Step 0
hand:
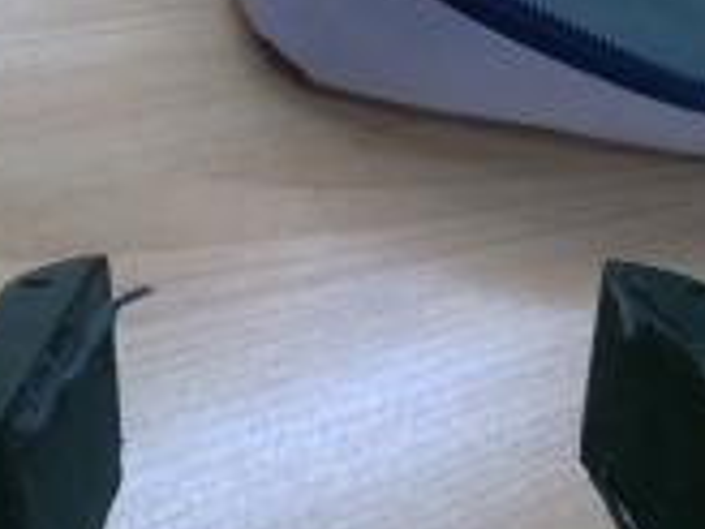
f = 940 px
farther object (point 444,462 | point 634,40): Point 634,40.
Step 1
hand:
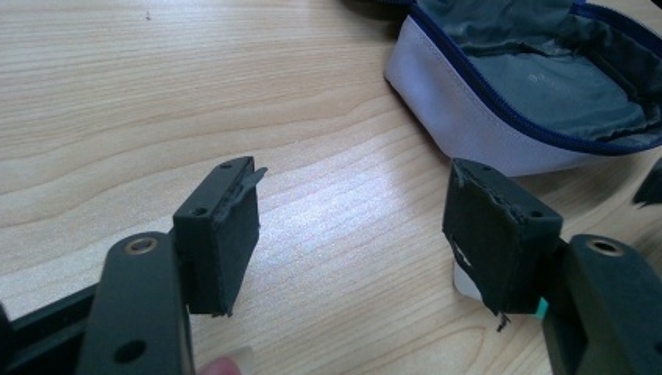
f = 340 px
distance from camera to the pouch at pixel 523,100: 0.23 m.
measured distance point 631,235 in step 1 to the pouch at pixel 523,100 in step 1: 0.11 m.
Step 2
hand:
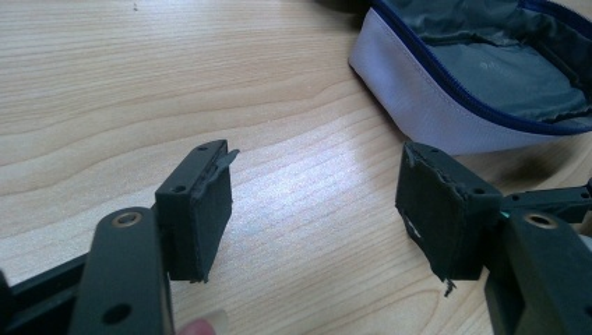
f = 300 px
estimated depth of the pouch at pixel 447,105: 0.15 m.
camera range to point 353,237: 0.14 m.
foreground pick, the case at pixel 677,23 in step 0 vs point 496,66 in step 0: Point 496,66 in step 0.
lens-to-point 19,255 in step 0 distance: 0.16 m.
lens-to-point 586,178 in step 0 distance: 0.22 m.
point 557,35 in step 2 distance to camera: 0.27 m.
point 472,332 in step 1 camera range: 0.14 m.
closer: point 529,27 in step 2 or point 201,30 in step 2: Point 201,30 in step 2.
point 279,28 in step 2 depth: 0.20 m.
